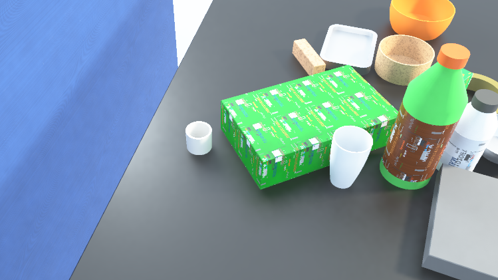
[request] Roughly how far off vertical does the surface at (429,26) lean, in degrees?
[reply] 4
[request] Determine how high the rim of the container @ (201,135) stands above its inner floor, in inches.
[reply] 1.1
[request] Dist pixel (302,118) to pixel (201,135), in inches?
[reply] 5.7
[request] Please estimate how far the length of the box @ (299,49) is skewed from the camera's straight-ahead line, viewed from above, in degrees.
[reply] 23
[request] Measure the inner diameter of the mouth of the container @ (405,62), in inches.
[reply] 3.3
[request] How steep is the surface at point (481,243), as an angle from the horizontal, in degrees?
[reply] 0
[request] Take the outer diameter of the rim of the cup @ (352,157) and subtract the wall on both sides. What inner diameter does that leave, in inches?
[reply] 1.8
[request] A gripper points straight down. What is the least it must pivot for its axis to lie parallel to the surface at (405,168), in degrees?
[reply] 0
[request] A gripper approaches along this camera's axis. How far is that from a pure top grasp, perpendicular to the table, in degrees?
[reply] 46
